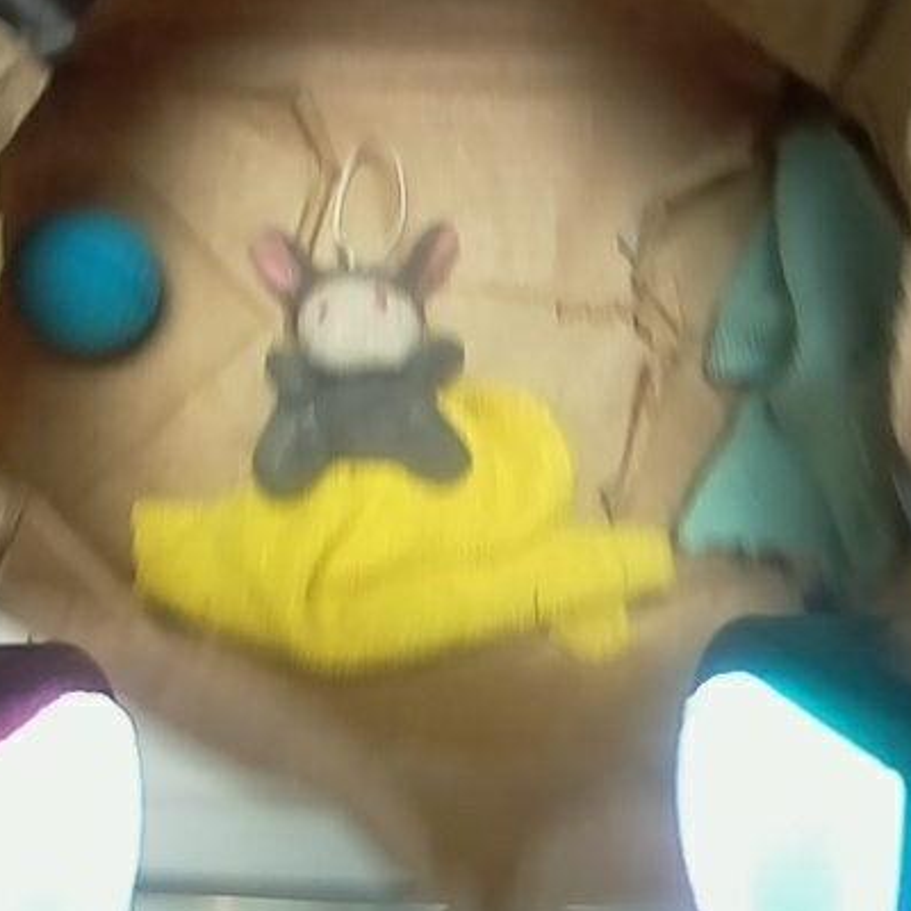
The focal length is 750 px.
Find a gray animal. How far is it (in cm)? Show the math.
Position in the image: (363, 370)
Endpoints: (267, 364), (463, 356)
Apparent span = √((463 - 267)² + (364 - 356)²) = 196 px
Actual span ≈ 5.3 cm
Distance from the camera = focal length · actual span / apparent span = 750 · 5.3 / 196 = 20.3 cm
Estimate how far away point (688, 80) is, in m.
0.225
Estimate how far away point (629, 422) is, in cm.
23.1
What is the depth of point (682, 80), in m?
0.225
